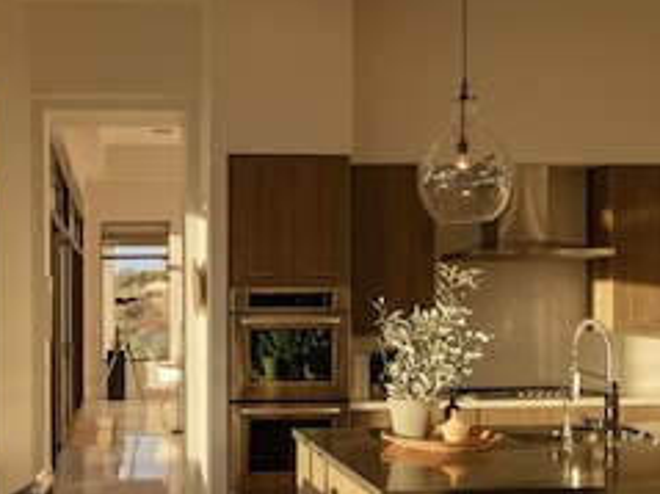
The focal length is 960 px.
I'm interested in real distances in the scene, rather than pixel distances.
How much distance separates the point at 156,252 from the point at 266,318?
9.05 m

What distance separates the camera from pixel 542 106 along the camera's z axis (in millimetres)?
6895

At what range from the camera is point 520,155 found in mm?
6856

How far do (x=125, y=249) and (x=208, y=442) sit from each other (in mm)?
9030

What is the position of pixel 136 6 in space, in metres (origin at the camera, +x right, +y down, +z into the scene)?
(-1.34, -1.63, 6.70)

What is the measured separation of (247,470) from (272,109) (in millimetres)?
2229

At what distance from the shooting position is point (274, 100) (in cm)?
609

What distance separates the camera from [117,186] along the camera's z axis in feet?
46.2

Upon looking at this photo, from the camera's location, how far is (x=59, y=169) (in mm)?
9735

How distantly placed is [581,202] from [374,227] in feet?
5.33

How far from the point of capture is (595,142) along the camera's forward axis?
6942 millimetres

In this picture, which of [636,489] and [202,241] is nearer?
[636,489]

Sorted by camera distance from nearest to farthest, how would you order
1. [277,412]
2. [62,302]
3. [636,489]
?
1. [636,489]
2. [277,412]
3. [62,302]

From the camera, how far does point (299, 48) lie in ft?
20.2

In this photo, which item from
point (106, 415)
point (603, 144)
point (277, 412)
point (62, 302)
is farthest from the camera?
point (106, 415)

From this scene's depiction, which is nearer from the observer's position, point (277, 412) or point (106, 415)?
point (277, 412)

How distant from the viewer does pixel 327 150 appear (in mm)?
6130

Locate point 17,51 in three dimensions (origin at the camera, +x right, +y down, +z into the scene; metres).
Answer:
(-2.11, -1.32, 6.46)

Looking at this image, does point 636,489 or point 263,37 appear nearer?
point 636,489

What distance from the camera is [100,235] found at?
551 inches

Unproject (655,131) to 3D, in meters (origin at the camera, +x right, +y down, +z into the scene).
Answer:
(2.13, -0.74, 7.00)

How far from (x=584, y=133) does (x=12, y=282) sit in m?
3.97

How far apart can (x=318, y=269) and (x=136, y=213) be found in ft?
28.2
